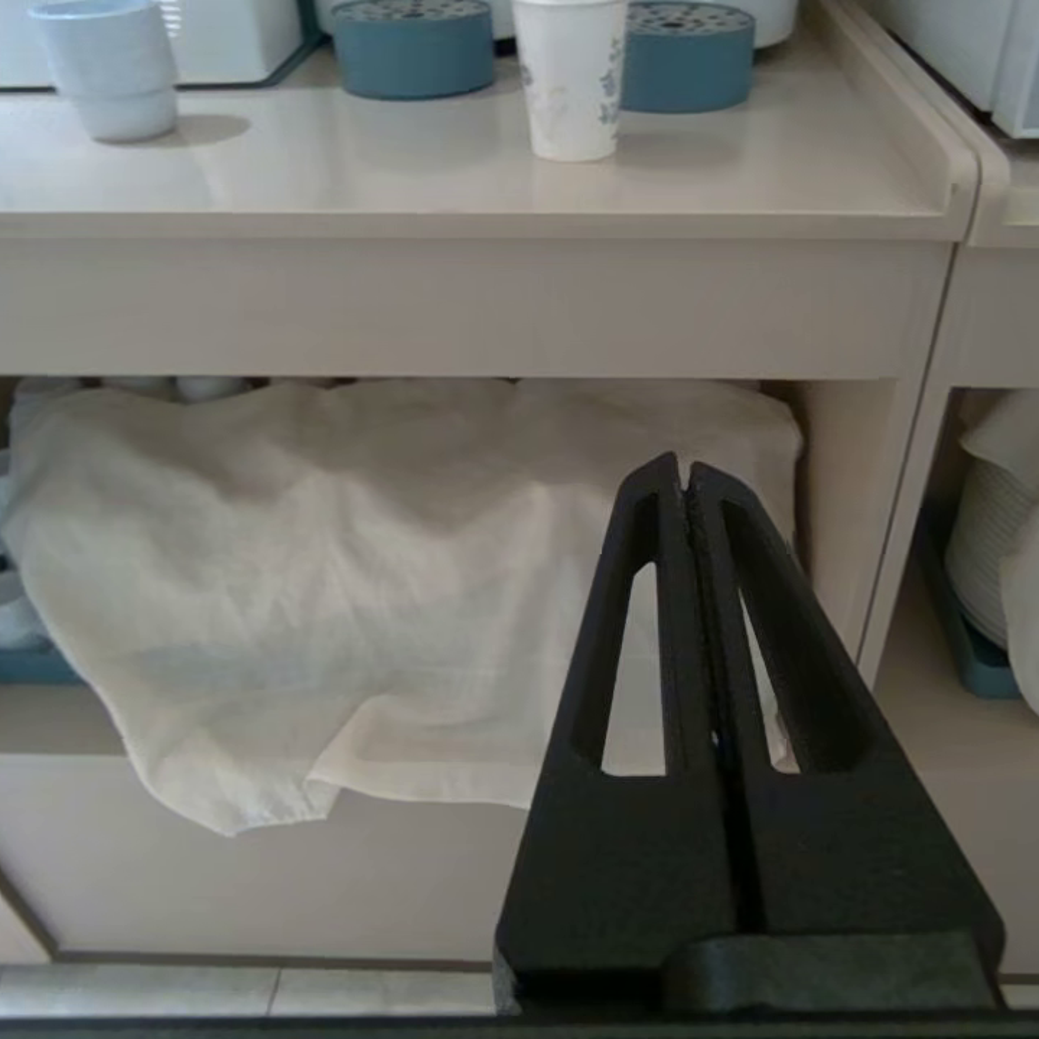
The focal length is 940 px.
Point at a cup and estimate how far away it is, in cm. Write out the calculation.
Location: (111, 77)
Opposite edges: (55, 80), (170, 52)
Size in pixels = √((170 - 55)² + (80 - 52)²) = 118 px
Real size ≈ 7.1 cm
Distance from the camera = focal length · real size / size in pixels = 940 · 7.1 / 118 = 56.6 cm
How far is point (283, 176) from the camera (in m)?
0.552
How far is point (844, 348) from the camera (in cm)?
55.7
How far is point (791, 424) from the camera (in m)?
0.828
